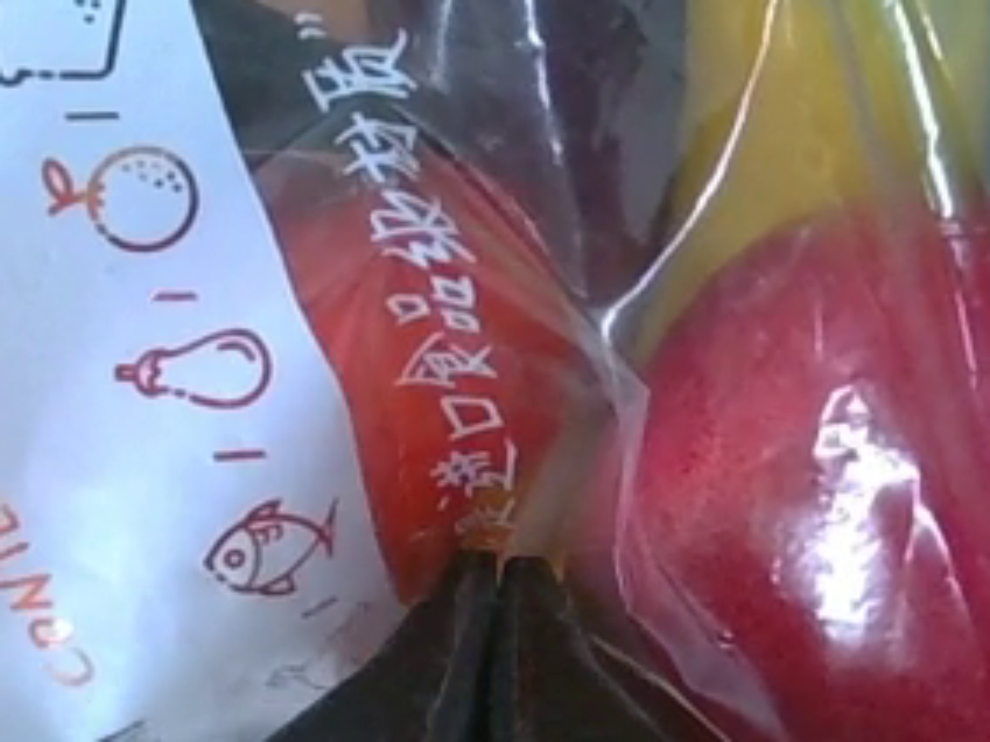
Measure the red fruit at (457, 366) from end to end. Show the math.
Real size ≈ 3.6 cm
Edge pixels: (393, 177), (512, 529)
Size in pixels = sqrt((512 - 393)^2 + (529 - 177)^2) = 372 px
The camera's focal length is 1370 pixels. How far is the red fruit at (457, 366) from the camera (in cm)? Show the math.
Distance = focal length * real size / size in pixels = 1370 * 3.6 / 372 = 13.3 cm
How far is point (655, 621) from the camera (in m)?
0.129
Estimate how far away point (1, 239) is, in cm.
11.0
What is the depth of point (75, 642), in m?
0.114
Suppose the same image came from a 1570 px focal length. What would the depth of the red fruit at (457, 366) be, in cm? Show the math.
Distance = focal length * real size / size in pixels = 1570 * 3.6 / 372 = 15.2 cm
